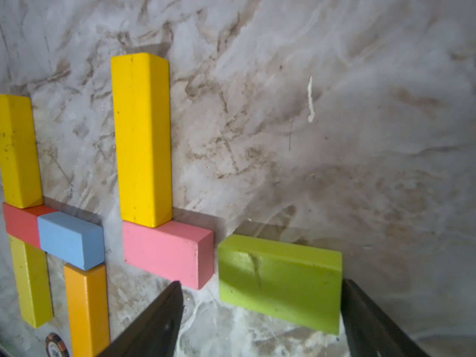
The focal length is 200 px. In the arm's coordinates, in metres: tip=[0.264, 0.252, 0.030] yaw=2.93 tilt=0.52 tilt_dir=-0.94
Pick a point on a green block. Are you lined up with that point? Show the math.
Green block: pixel (279, 278)
Going straight down, the gripper lands at: (264, 291)
Gap right in the image ≈ 0.008 m
Gap up in the image ≈ 0.008 m
Image right, in the arm's axes = (cos(yaw), sin(yaw)) = (cos(2.93), sin(2.93)) = (-0.978, 0.210)
Image up, in the arm's axes = (-sin(yaw), cos(yaw)) = (-0.210, -0.978)
Move = gap right × image right + gap up × image up = 0.008 × (-0.978, 0.210) + 0.008 × (-0.210, -0.978) = (-0.010, -0.006) m
Target = tip + move = (0.264, 0.252) + (-0.010, -0.006) = (0.254, 0.246) m
Length of the move = √((-0.010)² + (-0.006)²) = 0.012 m
Lined up (within 0.02 m)? 0.012 < 0.02, so yes
